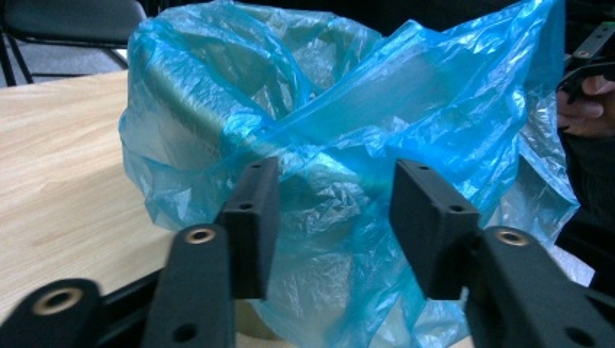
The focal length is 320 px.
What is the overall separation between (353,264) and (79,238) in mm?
267

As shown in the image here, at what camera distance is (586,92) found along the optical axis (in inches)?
8.73

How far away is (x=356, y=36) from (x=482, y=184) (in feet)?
0.58

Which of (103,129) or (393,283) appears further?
(103,129)

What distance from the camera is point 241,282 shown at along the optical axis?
0.251ft

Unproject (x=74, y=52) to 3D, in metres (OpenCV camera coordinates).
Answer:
(-1.181, -0.617, 1.583)

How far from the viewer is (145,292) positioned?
65 mm

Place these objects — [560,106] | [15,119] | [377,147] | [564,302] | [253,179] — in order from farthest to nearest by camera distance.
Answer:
1. [15,119]
2. [560,106]
3. [377,147]
4. [253,179]
5. [564,302]

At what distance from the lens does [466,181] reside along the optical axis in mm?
122

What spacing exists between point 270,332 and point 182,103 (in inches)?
7.63

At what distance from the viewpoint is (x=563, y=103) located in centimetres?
24.4

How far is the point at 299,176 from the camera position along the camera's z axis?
0.11 meters

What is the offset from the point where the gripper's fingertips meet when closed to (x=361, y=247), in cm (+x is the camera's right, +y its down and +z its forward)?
(1.1, 2.0, 0.5)

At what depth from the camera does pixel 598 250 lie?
358 millimetres

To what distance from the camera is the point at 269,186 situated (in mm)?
87

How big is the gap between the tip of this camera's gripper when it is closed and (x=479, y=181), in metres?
0.06

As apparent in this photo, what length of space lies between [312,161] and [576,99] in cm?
24.7

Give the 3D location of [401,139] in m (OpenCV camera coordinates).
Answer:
(0.036, -0.013, 0.123)

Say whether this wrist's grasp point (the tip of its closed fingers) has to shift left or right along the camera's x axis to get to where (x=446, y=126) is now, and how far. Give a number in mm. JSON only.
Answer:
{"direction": "right", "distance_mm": 46}

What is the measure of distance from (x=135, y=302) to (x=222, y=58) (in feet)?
0.55

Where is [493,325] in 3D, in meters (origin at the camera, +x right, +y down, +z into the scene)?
(0.037, 0.030, 0.061)

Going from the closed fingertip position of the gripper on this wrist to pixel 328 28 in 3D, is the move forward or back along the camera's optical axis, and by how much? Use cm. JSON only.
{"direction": "forward", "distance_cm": 13.9}

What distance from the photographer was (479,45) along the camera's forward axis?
0.14 m

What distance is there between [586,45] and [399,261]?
0.20 meters

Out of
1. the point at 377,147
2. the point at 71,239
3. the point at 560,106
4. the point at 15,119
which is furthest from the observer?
the point at 15,119

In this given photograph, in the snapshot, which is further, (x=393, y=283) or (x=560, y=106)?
(x=560, y=106)

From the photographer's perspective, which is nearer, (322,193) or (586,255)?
(322,193)
